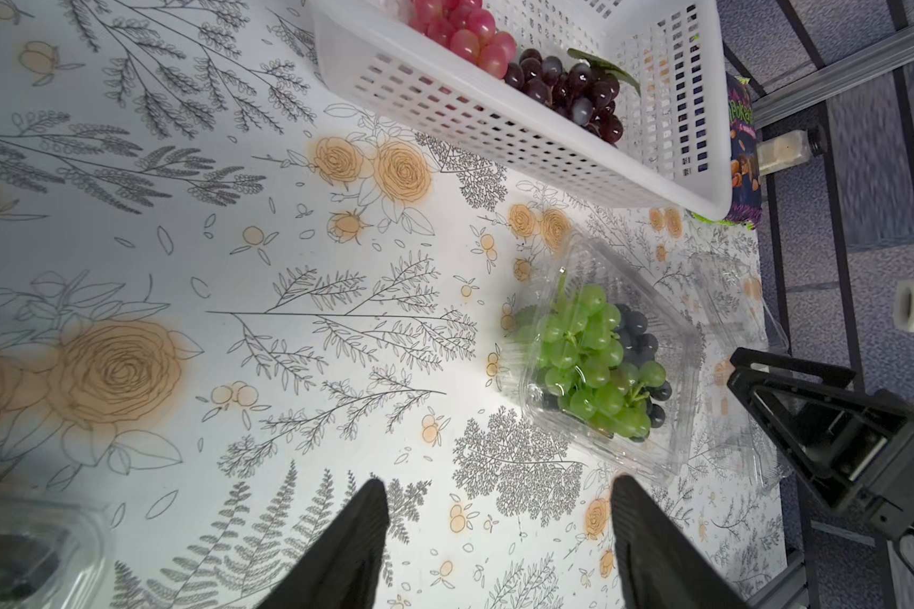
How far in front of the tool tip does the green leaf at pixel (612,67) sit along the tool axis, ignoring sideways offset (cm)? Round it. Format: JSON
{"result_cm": 29}
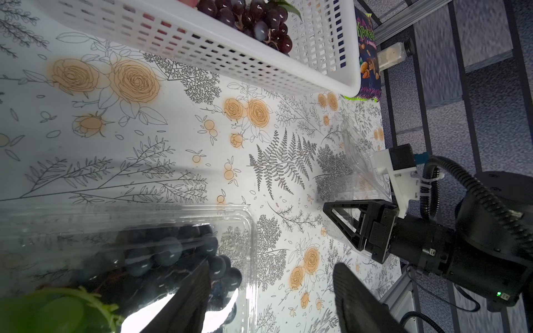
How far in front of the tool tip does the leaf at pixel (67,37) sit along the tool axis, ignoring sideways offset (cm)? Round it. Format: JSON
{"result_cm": 12}
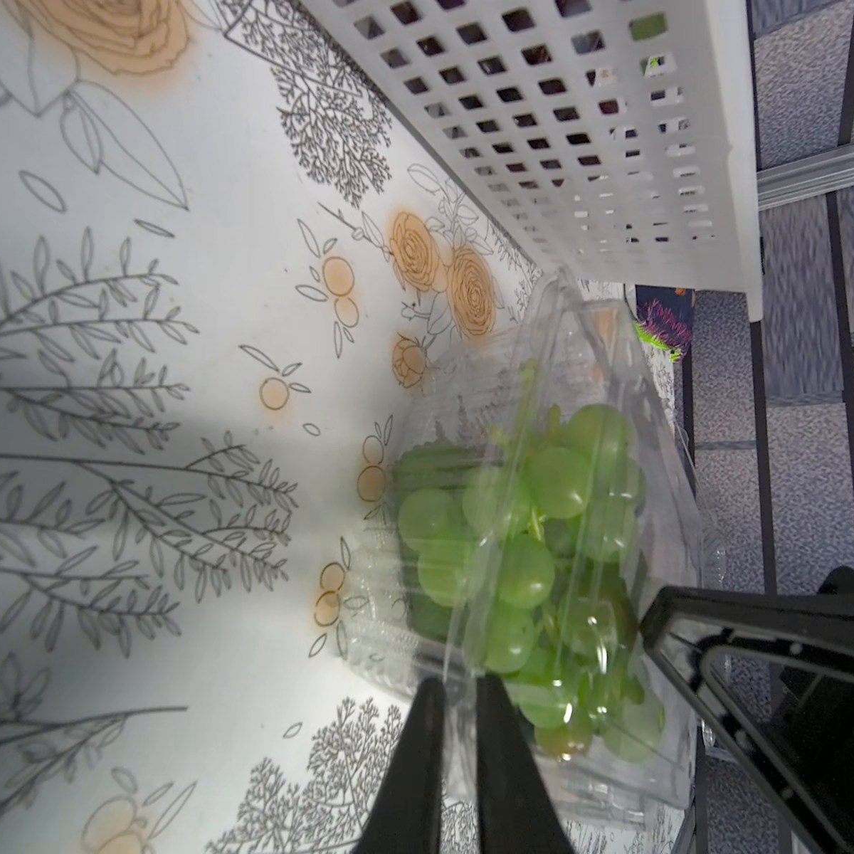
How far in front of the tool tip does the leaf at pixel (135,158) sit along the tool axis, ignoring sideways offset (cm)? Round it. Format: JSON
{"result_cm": 5}
